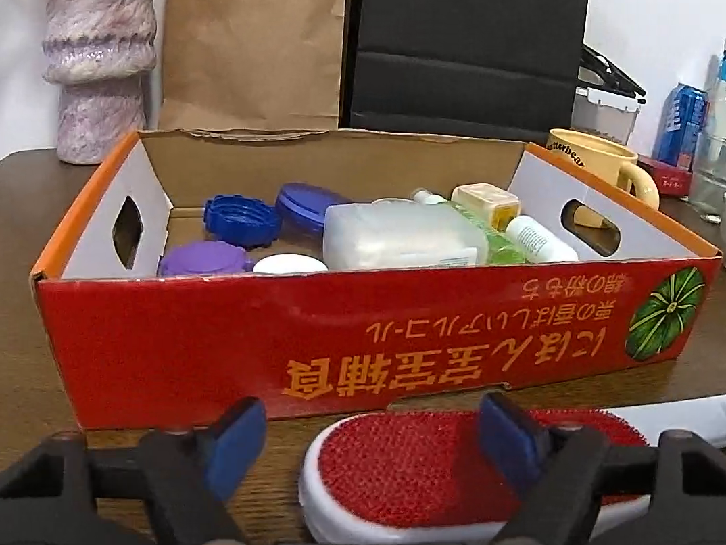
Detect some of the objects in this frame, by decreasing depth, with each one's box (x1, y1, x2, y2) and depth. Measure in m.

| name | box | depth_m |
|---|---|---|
| blue can | [655, 84, 708, 170] | 0.628 |
| red cardboard box | [638, 157, 692, 197] | 0.604 |
| yellow mug | [547, 129, 659, 227] | 0.423 |
| blue plastic cap | [275, 183, 352, 236] | 0.329 |
| blue plastic cap | [203, 195, 281, 249] | 0.319 |
| clear plastic container | [323, 201, 488, 270] | 0.278 |
| red cardboard box | [32, 130, 721, 429] | 0.156 |

